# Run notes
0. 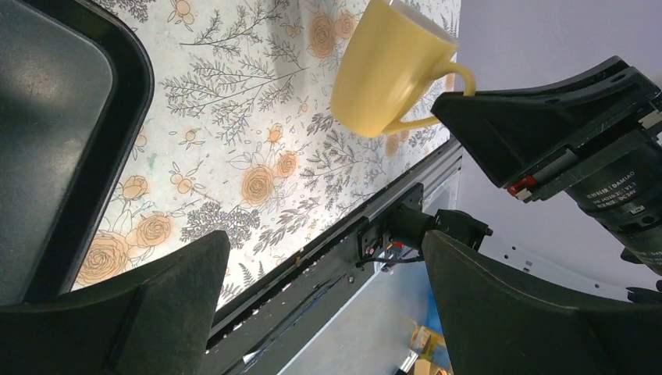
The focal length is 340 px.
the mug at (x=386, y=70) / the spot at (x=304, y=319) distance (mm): 344
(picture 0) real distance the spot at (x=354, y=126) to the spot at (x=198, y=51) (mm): 139
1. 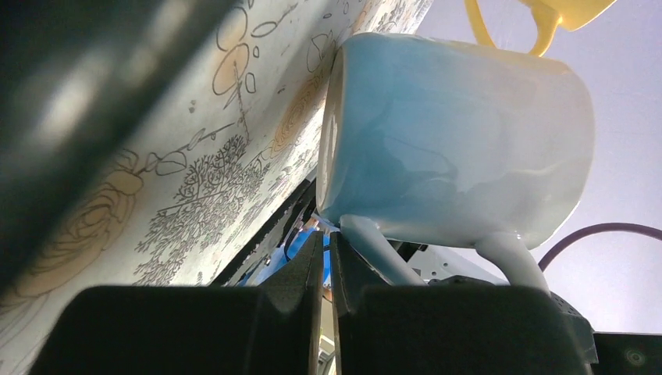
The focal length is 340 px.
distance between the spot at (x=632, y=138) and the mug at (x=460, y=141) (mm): 693
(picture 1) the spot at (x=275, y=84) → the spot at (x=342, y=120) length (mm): 24
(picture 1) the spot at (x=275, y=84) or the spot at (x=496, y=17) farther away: spot at (x=496, y=17)
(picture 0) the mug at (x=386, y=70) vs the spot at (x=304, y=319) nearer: mug at (x=386, y=70)
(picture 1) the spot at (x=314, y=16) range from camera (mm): 100
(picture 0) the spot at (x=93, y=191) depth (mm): 214
